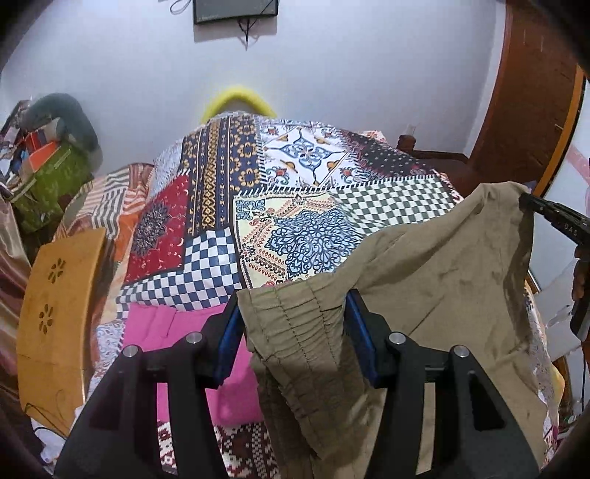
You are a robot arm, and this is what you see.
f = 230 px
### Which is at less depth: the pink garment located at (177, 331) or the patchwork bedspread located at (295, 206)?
The pink garment

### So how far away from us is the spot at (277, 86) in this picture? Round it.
104 cm

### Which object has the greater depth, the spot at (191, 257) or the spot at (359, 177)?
The spot at (359, 177)

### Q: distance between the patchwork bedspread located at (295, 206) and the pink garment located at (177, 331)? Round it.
27 cm

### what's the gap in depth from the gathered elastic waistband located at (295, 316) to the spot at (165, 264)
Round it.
21 cm

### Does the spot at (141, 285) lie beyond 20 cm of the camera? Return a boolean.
True

